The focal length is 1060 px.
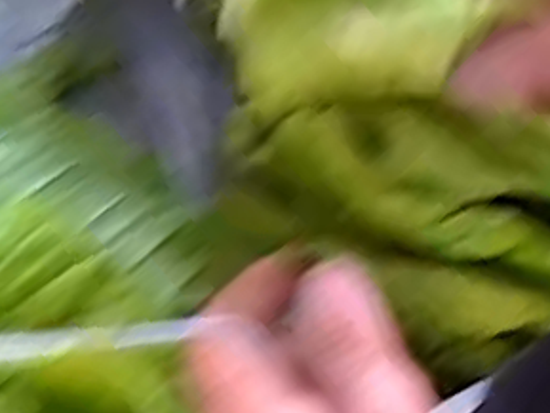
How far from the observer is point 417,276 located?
0.645m

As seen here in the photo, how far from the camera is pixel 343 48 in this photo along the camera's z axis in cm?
29.7

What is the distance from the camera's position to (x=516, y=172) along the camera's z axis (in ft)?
1.982

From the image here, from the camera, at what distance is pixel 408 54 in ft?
0.982

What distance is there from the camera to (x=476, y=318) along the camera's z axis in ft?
2.055

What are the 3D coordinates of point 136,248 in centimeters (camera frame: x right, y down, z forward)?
(-10.0, 3.0, 79.2)

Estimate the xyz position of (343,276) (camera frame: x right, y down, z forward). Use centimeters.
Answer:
(2.0, 2.0, 30.3)

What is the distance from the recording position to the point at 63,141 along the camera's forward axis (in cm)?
81.4

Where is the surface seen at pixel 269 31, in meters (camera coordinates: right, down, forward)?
(-0.001, -0.049, 0.295)

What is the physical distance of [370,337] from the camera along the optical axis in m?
0.294

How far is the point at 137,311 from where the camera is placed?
774 mm

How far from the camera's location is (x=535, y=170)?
0.598 meters

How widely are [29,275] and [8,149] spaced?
148mm
